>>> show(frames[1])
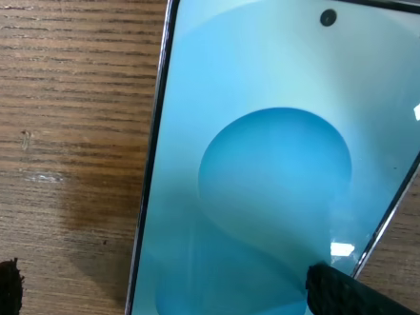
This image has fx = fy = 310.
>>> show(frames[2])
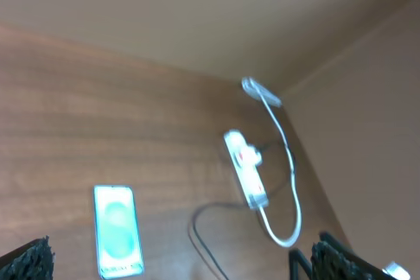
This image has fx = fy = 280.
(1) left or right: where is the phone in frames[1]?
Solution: right
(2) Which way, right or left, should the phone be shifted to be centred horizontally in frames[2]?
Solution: right
